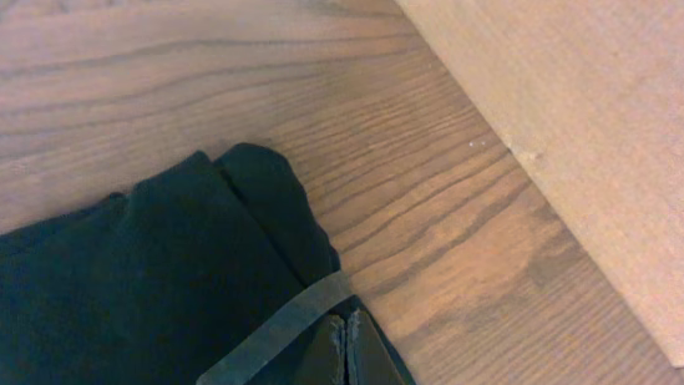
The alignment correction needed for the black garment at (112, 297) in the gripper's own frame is 88mm left and 26mm down.
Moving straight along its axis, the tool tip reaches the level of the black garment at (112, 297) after 50mm.
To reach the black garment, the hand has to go left.
